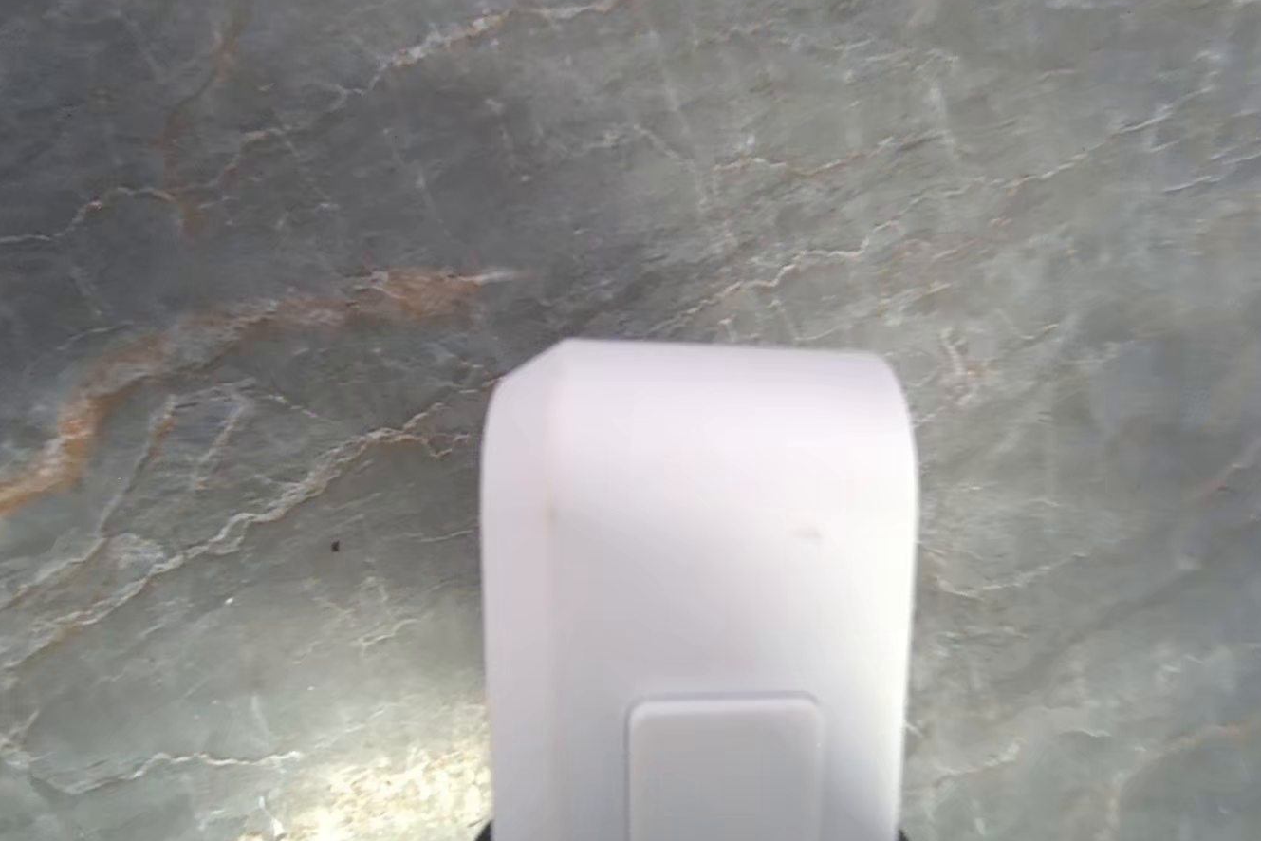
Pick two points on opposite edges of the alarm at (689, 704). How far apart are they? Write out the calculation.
Physical size: about 3.9 cm
Edges: (488, 704), (906, 704)
Size in the image = 906 - 488 = 418 px
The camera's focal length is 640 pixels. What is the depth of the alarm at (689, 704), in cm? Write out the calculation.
Distance = focal length * physical size / size in the image = 640 * 3.9 / 418 = 6.0 cm
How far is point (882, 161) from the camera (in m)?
0.183
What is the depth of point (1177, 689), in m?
0.235
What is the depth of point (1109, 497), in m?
0.218
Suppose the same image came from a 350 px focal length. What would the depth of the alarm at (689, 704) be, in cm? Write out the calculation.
Distance = focal length * physical size / size in the image = 350 * 3.9 / 418 = 3.3 cm
